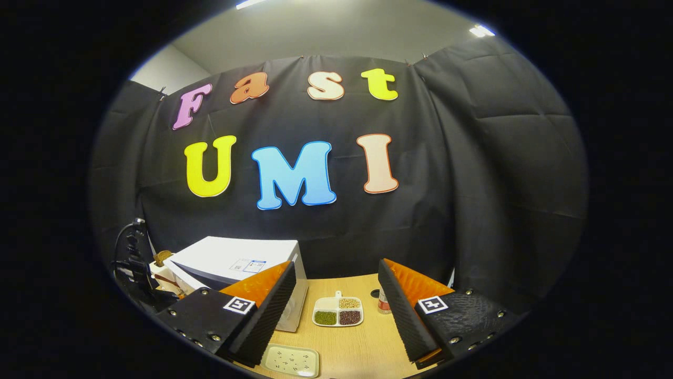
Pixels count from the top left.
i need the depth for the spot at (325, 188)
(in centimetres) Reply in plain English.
The depth of the spot at (325, 188) is 69.9 cm.
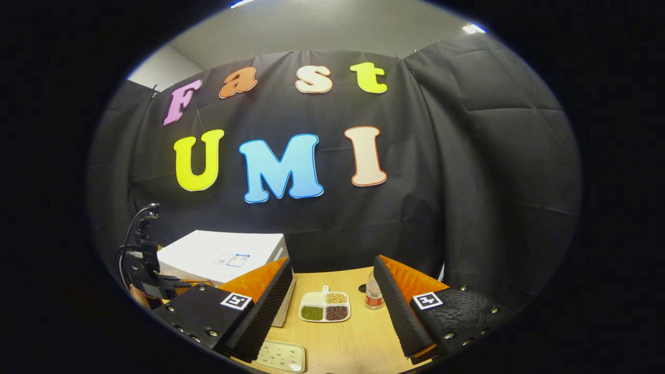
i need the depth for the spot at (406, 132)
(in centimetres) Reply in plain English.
The depth of the spot at (406, 132) is 68.6 cm.
